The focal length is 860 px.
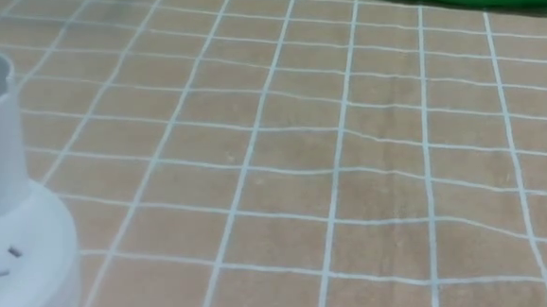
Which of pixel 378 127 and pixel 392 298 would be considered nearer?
pixel 392 298

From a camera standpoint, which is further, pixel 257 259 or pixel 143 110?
pixel 143 110

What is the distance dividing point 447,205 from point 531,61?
193 millimetres

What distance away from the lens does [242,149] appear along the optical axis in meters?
0.48

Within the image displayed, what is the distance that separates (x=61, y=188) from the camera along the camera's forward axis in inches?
17.42

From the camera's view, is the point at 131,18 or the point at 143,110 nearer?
the point at 143,110

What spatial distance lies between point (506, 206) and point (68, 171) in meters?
0.23

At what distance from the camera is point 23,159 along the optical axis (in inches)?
14.72

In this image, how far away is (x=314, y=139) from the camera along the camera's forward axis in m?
0.49

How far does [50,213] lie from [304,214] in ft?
0.40

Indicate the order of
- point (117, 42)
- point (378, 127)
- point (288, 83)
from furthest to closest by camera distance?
point (117, 42)
point (288, 83)
point (378, 127)

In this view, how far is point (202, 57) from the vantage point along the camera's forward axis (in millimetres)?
574

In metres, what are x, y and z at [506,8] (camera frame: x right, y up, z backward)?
(0.180, 0.113, -0.652)

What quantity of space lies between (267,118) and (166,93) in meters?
0.07

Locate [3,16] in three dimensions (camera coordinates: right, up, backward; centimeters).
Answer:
(-19.1, 9.7, -62.3)

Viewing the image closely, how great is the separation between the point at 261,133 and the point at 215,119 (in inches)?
1.25

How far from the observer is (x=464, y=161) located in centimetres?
47.2

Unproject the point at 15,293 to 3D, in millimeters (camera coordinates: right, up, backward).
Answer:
(-96, -52, -331)

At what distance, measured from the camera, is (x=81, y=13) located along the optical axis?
0.63 meters

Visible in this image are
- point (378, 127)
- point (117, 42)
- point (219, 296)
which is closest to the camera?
point (219, 296)

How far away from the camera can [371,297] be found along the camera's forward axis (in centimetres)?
37.7

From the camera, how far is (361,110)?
0.52 m

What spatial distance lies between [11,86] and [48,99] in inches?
6.77
